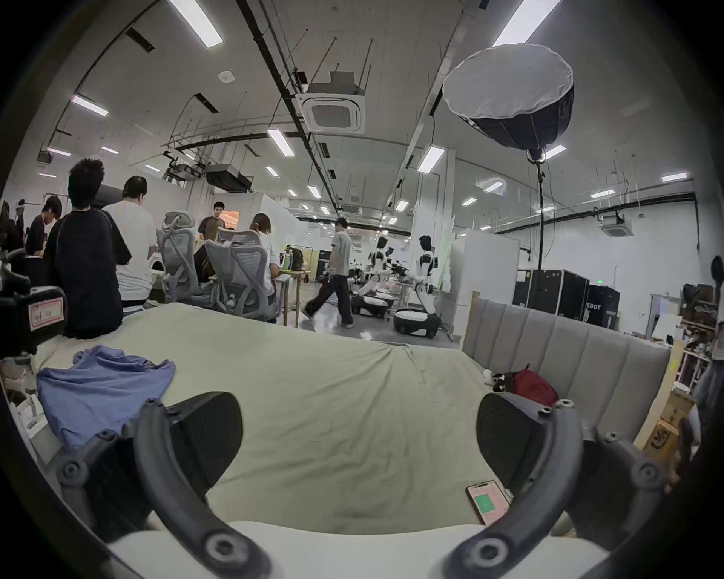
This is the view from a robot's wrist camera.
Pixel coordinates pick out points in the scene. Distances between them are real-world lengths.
Q: distance between pixel [305, 472] and pixel [434, 428]? Say it as you would aloud.
Thirty-seven centimetres.
Estimate the distance that separates pixel [221, 344] and pixel [440, 360]. Say it as you would aloud.
One hundred three centimetres.
Please report the distance between the lens and pixel [434, 428]. Say it as you would aloud.
Fifty centimetres.
Tell me the distance from the camera to pixel [532, 327]. Say it as you would aloud.
Sixty-one centimetres.
Pixel [532, 327] to pixel [490, 255], how far? Say it as you would aloud.
Two hundred ninety-seven centimetres.
depth of pixel [221, 344]
Say it as you would aloud.
Seventy-six centimetres.
